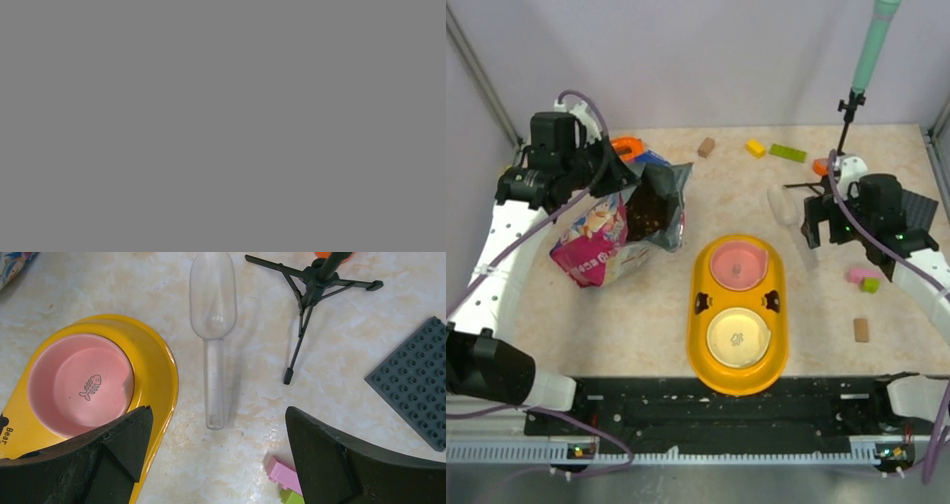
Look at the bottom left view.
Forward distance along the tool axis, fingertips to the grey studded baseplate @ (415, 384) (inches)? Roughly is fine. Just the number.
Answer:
4
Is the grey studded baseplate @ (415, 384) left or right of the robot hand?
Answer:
right
